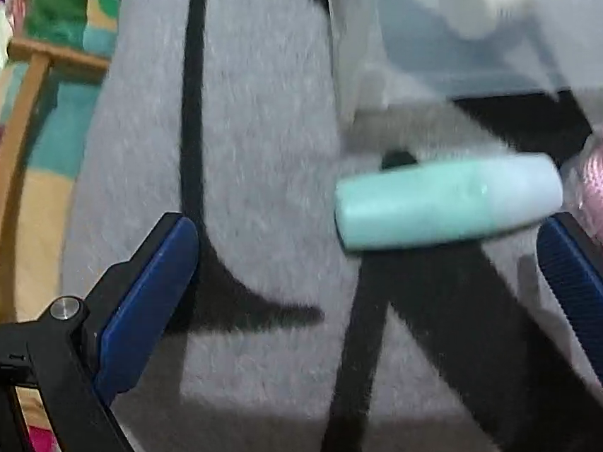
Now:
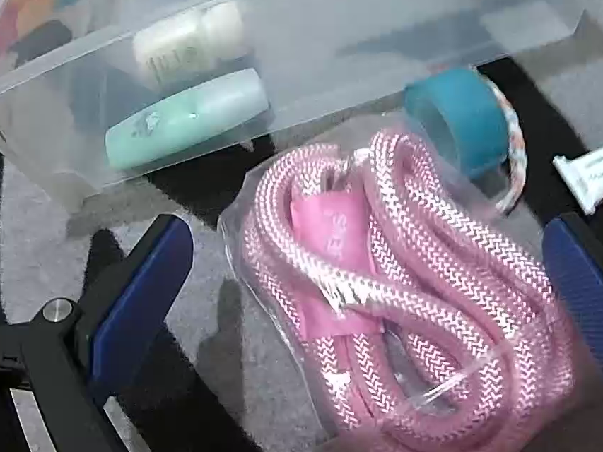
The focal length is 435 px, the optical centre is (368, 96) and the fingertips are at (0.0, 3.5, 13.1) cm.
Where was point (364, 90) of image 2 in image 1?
out of view
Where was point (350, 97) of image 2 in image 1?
out of view
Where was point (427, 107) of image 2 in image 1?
out of view
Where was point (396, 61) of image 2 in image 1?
out of view
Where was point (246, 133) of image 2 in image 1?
[550, 83]
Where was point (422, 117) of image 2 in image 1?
out of view
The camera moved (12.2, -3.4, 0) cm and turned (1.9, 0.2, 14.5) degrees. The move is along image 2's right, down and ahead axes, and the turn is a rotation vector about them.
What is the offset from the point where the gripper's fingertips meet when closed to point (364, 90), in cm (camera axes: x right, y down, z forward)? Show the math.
Same point in image 1: out of view, so can't triangulate
Depth: about 17.2 cm
Right of the camera = (x - centre x) * depth / focal length = (364 - 368) * 17.2 / 435 = -0.2 cm
Down from the camera = (y - centre y) * depth / focal length = (90 - 96) * 17.2 / 435 = -0.2 cm
From the fingertips = (right, down, depth) - fingertips = (-0.2, -0.2, 17.2) - (0.0, 3.5, 13.1) = (-0.2, -3.7, 4.1) cm
Between the fingers? no
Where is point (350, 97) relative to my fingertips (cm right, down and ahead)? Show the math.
Same point in image 1: out of view, so can't triangulate
Depth: about 17.2 cm
Right of the camera = (x - centre x) * depth / focal length = (350 - 368) * 17.2 / 435 = -0.7 cm
Down from the camera = (y - centre y) * depth / focal length = (97 - 96) * 17.2 / 435 = 0.0 cm
From the fingertips = (right, down, depth) - fingertips = (-0.7, 0.0, 17.2) - (0.0, 3.5, 13.1) = (-0.7, -3.5, 4.1) cm
Between the fingers? no
